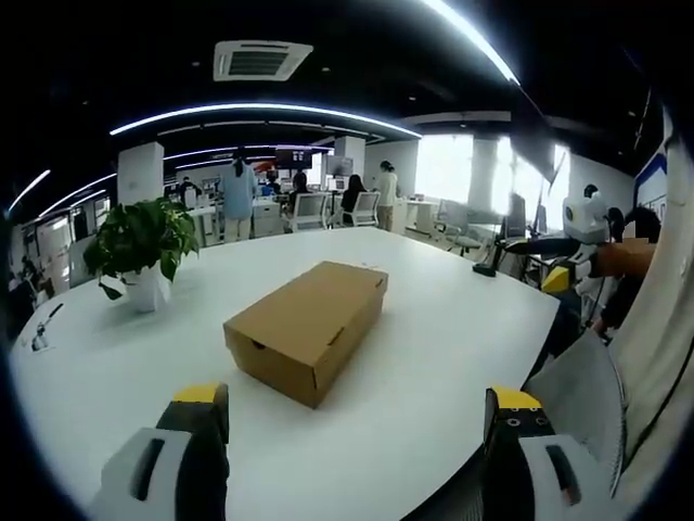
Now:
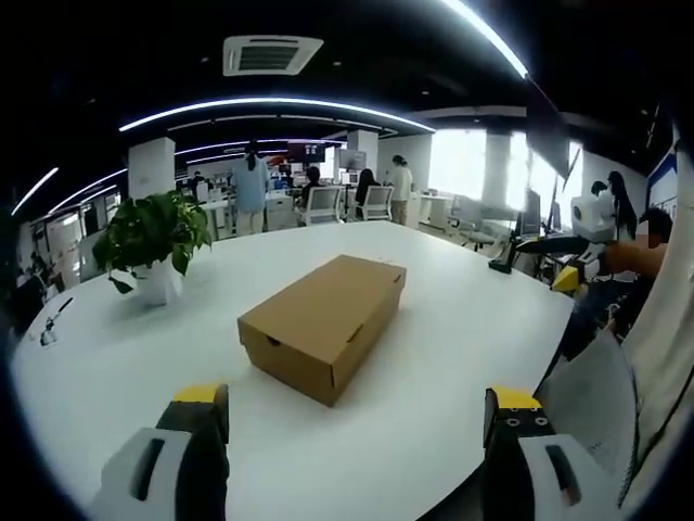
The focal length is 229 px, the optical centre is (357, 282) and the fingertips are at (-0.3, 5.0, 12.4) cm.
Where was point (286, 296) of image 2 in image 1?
[271, 302]
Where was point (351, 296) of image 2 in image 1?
[333, 301]
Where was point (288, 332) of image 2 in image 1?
[272, 336]
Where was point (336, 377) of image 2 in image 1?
[318, 379]
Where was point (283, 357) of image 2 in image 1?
[267, 360]
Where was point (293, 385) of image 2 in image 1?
[276, 387]
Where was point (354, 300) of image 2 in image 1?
[335, 305]
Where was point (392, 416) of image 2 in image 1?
[375, 417]
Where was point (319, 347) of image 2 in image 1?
[301, 350]
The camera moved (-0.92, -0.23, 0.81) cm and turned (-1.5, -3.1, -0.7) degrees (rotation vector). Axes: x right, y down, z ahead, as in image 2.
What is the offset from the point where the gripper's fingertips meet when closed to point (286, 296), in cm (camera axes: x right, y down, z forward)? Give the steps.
In image 1: (271, 302)
Lens distortion: small
Corrected for the turn = (271, 302) rotated by (1.5, 3.1, 0.7) degrees = (285, 295)
Disparity in x = 285 − 286 = -1 px, too small to triangulate
Estimated depth ≈ 34.5 cm
Right of the camera ≈ -11.0 cm
Down from the camera ≈ 2.2 cm
Offset = (right, down, depth) − fingertips = (-11.0, 2.2, 34.5) − (-0.3, 5.0, 12.4) = (-10.7, -2.8, 22.1) cm
Between the fingers? no
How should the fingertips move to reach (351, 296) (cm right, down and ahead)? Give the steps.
In image 1: (333, 301)
Lens distortion: small
Corrected for the turn = (333, 301) rotated by (1.5, 3.1, 0.7) degrees = (345, 295)
Disparity in x = 345 − 351 = -6 px, too small to triangulate
Estimated depth ≈ 35.3 cm
Right of the camera = (x − centre x) × depth / focal length = (351 − 357) × 35.3 / 229 = -0.9 cm
Down from the camera = (y − centre y) × depth / focal length = (296 − 282) × 35.3 / 229 = 2.2 cm
Offset = (right, down, depth) − fingertips = (-0.9, 2.2, 35.3) − (-0.3, 5.0, 12.4) = (-0.6, -2.8, 22.9) cm
Between the fingers? no
